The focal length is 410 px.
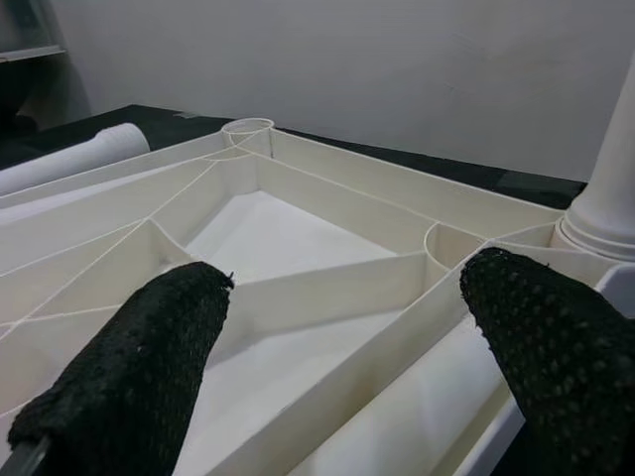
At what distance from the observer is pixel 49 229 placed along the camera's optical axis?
0.27m

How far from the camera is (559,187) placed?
1.134 feet

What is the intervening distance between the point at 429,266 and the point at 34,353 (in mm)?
190

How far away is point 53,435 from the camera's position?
0.05 metres

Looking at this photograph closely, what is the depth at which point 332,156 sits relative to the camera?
336 mm

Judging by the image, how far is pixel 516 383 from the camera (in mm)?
79

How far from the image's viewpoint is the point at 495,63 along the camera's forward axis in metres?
0.37

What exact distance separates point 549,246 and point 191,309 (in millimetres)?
205

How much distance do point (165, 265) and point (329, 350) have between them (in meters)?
0.13

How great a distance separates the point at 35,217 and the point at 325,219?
19.8cm

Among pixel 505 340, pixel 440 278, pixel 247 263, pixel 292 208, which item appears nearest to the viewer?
pixel 505 340

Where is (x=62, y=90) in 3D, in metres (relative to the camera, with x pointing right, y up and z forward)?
(-0.532, 0.301, 0.831)

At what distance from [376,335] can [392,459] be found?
0.174 ft

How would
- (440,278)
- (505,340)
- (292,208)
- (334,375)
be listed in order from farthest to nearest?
(292,208) → (440,278) → (334,375) → (505,340)

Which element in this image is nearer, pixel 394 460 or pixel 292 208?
pixel 394 460

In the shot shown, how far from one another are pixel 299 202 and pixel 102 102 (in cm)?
67.4

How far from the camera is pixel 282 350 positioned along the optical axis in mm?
185

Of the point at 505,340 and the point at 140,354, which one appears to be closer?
the point at 140,354

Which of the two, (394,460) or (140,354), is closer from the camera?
(140,354)

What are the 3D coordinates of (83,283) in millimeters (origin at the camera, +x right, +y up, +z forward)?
(-126, -25, 214)

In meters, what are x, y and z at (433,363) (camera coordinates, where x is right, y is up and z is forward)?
(0.041, -0.046, 0.146)

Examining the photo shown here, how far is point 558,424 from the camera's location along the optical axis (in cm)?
6.6

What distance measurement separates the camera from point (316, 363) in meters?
0.18
